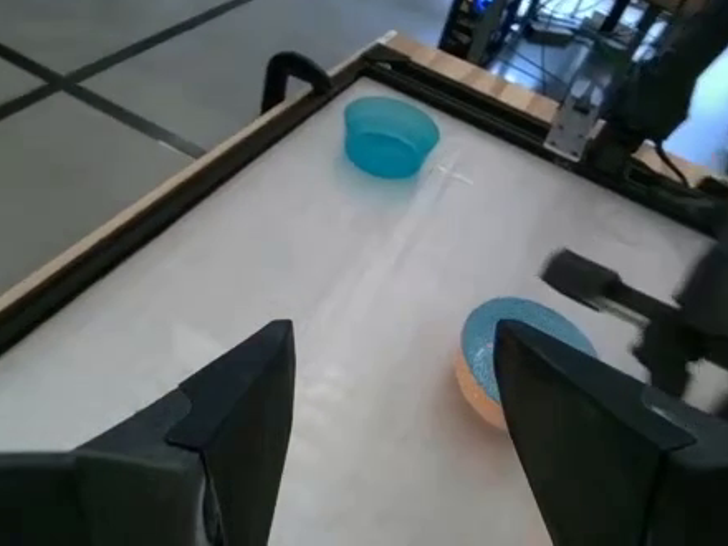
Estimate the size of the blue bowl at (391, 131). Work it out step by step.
Real span ≈ 11.2 cm
Opposite edges: (346, 137), (439, 137)
Apparent span = 439 − 346 = 93 px
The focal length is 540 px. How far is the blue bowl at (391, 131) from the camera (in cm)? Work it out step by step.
Depth = focal length × real span ÷ apparent span = 540 × 11.2 ÷ 93 = 65.0 cm
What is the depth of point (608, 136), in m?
0.719
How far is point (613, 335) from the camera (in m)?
0.555
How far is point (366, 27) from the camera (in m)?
2.814
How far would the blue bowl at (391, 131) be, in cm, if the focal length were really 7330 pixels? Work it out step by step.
Depth = focal length × real span ÷ apparent span = 7330 × 11.2 ÷ 93 = 882.8 cm
